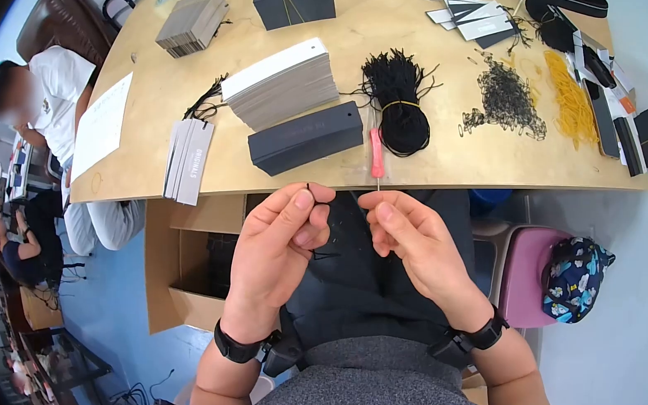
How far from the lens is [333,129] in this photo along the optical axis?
0.836ft

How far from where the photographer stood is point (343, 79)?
332 mm

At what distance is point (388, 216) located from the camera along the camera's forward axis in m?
0.228

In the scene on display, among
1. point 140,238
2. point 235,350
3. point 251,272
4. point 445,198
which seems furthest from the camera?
point 140,238

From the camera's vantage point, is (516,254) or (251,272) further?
(516,254)

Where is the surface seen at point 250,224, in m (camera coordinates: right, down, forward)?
(-0.066, 0.020, 0.221)

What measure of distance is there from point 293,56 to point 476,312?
34.4cm

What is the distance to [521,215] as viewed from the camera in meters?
0.819

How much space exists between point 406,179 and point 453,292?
0.147 metres

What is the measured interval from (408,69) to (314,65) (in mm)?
146

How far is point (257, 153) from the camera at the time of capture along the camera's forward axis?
26.8 cm

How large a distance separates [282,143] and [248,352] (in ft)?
0.754

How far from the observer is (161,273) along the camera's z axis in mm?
664

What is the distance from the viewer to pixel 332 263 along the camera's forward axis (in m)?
0.446

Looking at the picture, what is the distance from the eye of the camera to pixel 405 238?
220 millimetres

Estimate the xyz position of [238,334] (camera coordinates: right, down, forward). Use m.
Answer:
(-0.090, 0.133, 0.223)

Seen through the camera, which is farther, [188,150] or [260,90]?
[188,150]

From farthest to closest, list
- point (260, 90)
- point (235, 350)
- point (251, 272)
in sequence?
point (260, 90), point (235, 350), point (251, 272)

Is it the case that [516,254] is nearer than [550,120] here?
No

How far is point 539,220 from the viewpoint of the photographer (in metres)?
0.763

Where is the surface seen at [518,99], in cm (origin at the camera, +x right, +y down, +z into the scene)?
(29.6, -16.4, 28.5)

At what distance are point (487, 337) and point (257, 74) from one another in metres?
0.394

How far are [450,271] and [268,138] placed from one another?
0.230 metres
